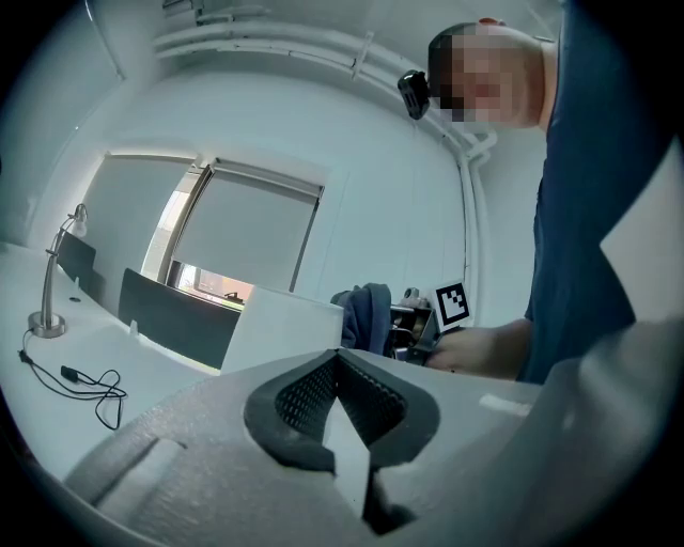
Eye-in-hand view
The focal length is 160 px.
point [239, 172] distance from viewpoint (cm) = 78.0
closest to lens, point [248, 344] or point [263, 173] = point [248, 344]
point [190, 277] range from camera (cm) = 94.1
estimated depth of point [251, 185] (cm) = 81.2
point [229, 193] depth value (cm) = 77.5
